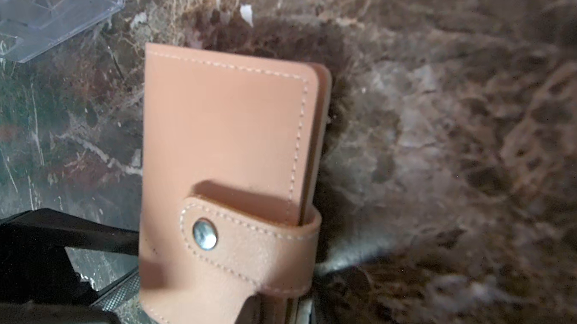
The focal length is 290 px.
how much do we translate the arm in the plane at right angles to the fingers to target the card holder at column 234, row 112
I need it in centimetres. Answer: Needs 1.3 centimetres to the left and 5.7 centimetres up to point at the card holder.
From the camera, how far is the card holder in centimetres? Answer: Approximately 8.6 centimetres.
